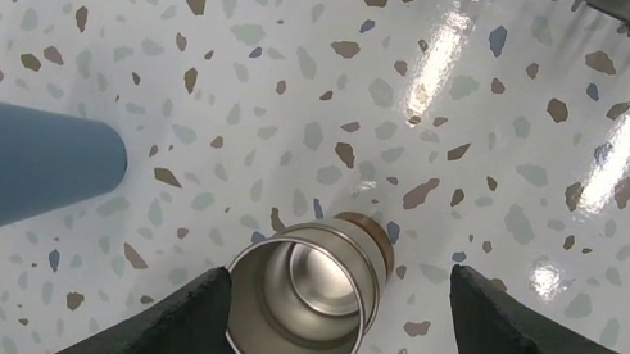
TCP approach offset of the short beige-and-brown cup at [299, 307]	9 cm
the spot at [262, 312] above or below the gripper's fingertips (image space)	below
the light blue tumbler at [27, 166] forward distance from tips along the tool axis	13 cm
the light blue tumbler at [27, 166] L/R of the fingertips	left
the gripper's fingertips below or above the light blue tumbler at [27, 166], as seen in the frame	below
